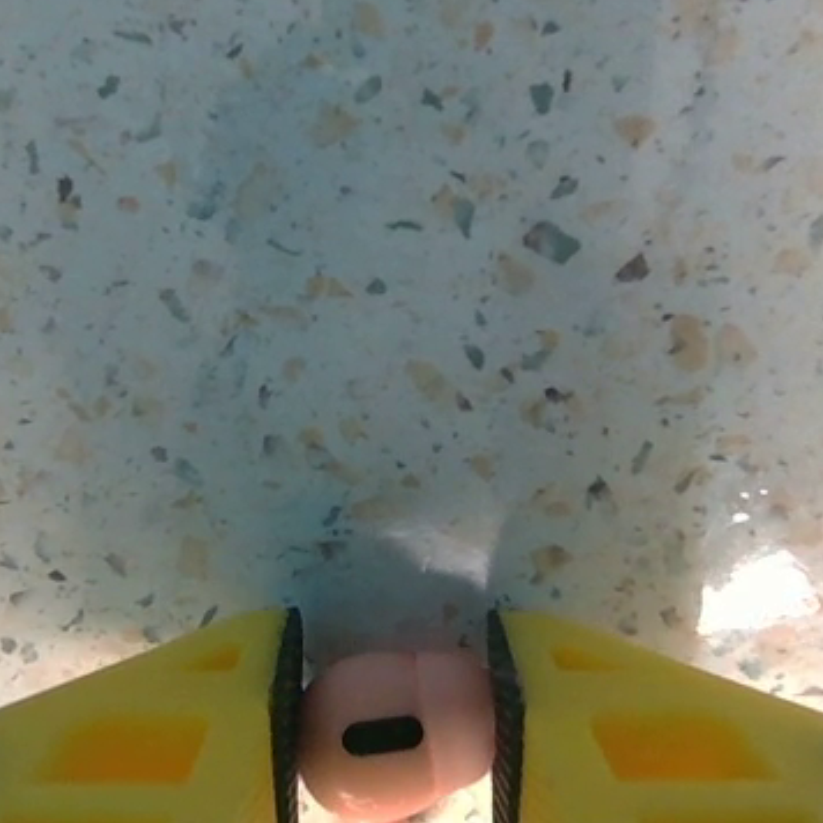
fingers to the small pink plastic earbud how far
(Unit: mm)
10mm, roughly.
